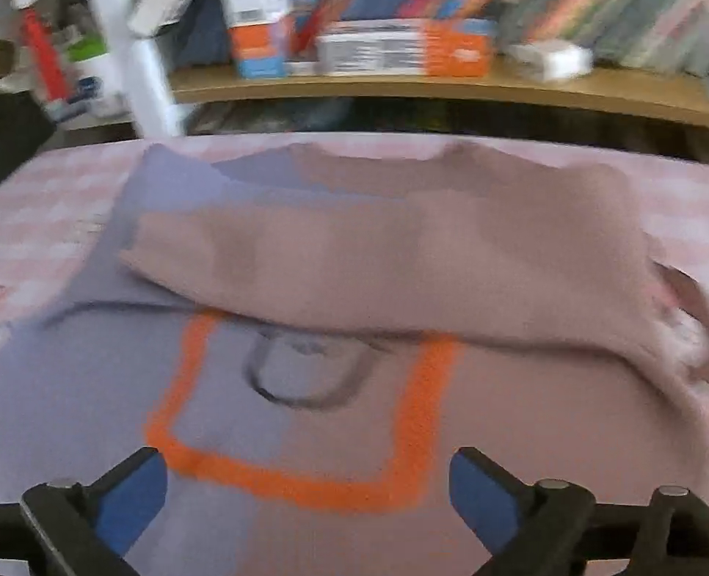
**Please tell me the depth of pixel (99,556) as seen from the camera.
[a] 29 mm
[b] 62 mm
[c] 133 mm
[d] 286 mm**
[b] 62 mm

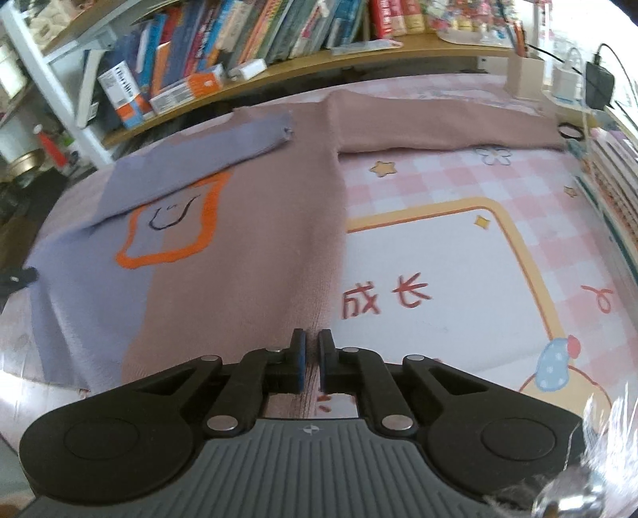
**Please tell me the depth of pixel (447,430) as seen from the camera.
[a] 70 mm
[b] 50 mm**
[b] 50 mm

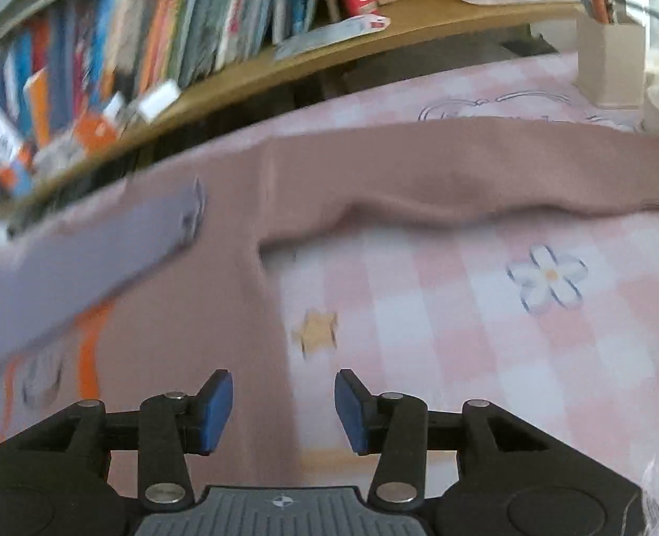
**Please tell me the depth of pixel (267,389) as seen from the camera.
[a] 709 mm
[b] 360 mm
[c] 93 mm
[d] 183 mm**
[d] 183 mm

